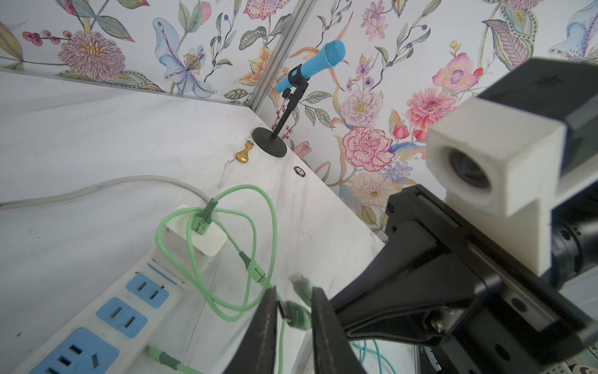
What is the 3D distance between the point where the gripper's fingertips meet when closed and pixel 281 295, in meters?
0.223

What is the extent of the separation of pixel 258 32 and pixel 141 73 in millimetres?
337

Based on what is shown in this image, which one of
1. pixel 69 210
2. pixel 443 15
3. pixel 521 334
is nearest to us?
pixel 521 334

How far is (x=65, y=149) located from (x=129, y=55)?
24.9cm

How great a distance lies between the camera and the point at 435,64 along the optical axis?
1.820 ft

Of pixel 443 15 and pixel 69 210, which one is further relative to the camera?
pixel 443 15

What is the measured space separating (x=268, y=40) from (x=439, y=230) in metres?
0.727

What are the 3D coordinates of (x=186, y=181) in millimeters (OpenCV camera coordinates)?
(-176, -1, 336)

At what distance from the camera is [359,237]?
21.77 inches

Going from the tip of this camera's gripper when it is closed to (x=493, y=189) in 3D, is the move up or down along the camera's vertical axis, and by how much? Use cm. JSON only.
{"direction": "up", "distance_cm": 4.8}

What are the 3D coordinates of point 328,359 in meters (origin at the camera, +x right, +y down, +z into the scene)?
(0.009, 0.048, 0.060)

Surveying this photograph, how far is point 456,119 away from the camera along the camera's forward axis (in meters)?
0.072

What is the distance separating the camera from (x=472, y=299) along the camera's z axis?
0.309ft

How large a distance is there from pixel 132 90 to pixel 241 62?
0.308m

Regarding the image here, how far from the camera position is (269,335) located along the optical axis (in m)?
0.071

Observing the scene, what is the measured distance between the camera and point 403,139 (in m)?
0.621

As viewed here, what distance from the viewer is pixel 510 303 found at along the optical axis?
0.096m

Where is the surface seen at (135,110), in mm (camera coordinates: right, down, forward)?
(-288, -119, 374)

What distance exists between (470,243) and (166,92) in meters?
0.622

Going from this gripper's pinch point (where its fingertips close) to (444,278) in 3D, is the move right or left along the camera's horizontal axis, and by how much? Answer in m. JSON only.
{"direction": "right", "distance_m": 0.071}

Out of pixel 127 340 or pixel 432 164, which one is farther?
pixel 127 340

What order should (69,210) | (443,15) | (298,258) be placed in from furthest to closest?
1. (443,15)
2. (298,258)
3. (69,210)

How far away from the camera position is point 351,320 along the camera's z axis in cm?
10.5

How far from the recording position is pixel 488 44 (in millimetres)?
503

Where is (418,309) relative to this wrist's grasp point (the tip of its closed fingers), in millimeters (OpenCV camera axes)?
(58, 6, 4)

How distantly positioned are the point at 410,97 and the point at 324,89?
0.261 metres
